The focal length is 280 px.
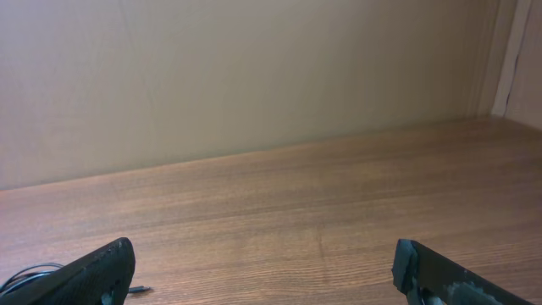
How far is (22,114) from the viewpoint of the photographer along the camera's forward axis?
588mm

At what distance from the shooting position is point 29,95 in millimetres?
572

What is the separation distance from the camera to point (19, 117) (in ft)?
1.93

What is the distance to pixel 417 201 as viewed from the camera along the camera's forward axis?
1.297ft

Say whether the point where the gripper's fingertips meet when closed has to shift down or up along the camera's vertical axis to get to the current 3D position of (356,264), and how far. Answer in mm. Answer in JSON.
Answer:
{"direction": "down", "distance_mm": 94}

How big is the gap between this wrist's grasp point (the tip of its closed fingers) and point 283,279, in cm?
23.9

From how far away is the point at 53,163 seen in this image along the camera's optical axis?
63.9 cm

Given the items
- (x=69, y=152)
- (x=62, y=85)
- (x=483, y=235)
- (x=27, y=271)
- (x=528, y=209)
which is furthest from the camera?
(x=69, y=152)

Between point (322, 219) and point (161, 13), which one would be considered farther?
point (161, 13)

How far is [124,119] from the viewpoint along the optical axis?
605 millimetres

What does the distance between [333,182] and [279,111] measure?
0.22 m

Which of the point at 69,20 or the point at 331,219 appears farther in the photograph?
the point at 69,20

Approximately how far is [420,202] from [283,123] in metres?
0.33

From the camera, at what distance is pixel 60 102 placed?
582mm

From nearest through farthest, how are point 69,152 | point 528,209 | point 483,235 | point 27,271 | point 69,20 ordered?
1. point 483,235
2. point 528,209
3. point 27,271
4. point 69,20
5. point 69,152

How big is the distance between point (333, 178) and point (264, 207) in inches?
5.31

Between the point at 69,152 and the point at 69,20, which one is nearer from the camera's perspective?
the point at 69,20

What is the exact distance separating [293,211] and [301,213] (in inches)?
0.51

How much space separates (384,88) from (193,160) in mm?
464

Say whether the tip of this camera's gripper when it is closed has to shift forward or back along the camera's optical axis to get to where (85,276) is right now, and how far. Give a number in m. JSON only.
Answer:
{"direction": "back", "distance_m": 0.025}

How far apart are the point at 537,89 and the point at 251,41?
1.889 ft

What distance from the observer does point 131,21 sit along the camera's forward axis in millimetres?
526

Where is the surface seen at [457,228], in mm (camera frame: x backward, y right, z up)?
(-337, 235, -95)

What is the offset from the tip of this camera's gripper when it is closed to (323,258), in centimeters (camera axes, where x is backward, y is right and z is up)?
(-23.0, 6.6, -9.3)

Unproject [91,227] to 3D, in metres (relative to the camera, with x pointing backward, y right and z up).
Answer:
(-0.453, -0.295, -0.126)

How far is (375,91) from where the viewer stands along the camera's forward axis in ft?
2.00

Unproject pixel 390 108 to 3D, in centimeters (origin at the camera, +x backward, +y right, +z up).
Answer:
(-62.7, 28.0, 9.9)
